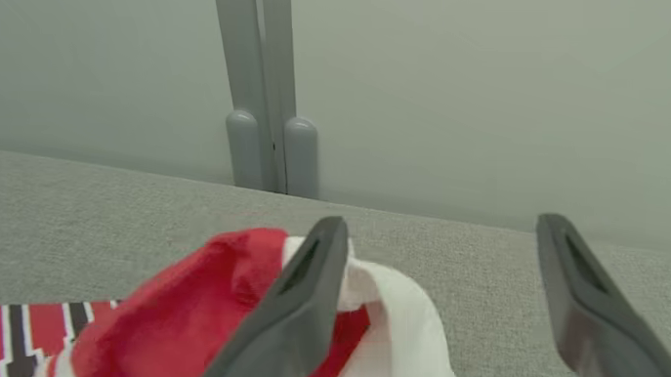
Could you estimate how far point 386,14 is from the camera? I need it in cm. 48.4 cm.
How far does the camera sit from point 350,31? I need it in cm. 50.6 cm.
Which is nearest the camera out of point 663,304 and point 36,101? Point 663,304.
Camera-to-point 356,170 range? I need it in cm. 62.1 cm.
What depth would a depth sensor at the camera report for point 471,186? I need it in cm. 59.8 cm.
